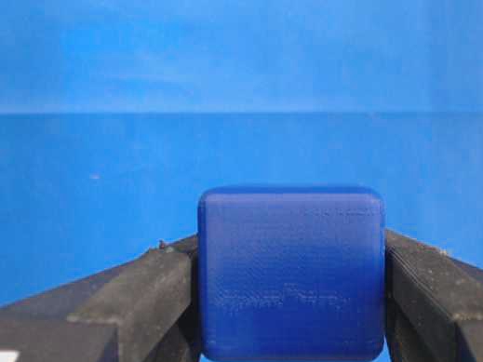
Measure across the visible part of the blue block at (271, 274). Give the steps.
Physical size: about 3.8 cm
Edges: (198, 274), (383, 274)
Apparent size = 383 - 198 = 185 px
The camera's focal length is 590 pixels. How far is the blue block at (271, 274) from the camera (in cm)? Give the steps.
Distance = focal length * physical size / apparent size = 590 * 3.8 / 185 = 12.1 cm
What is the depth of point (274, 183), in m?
0.356
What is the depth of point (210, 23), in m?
0.359
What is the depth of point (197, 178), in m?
0.356
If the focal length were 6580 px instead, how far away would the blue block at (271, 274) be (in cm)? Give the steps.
Distance = focal length * physical size / apparent size = 6580 * 3.8 / 185 = 135.2 cm
